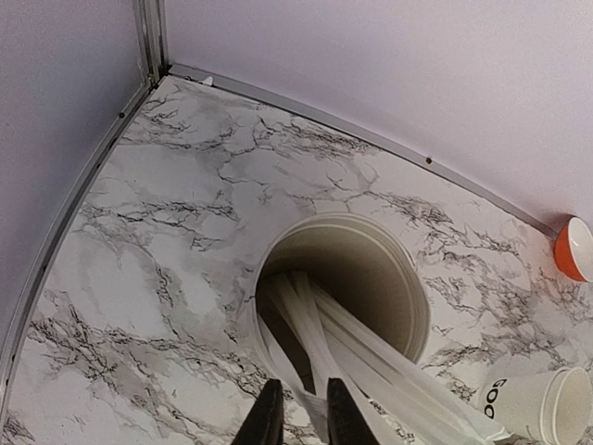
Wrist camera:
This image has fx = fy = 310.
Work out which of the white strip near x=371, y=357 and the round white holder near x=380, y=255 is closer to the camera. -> the white strip
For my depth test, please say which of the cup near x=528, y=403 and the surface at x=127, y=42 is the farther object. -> the surface at x=127, y=42
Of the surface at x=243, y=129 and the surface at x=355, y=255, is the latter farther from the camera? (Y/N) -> N
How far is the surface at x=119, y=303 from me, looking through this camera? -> 26.4 centimeters
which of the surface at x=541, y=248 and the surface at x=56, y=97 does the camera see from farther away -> the surface at x=541, y=248
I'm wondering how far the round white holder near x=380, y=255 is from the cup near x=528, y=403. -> 24.7 centimeters
